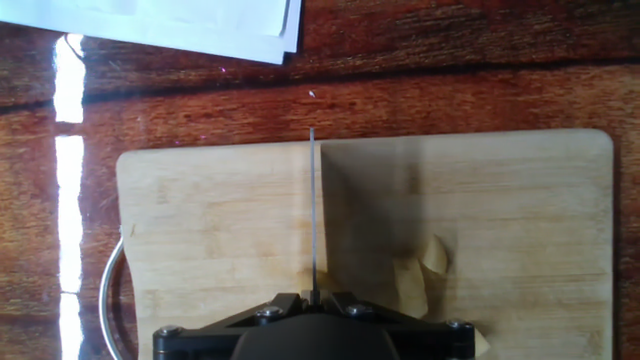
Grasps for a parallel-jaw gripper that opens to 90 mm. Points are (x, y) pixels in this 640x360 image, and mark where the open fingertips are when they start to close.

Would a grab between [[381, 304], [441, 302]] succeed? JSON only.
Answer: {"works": true}

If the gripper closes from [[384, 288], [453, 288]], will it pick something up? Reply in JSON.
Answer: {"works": true}

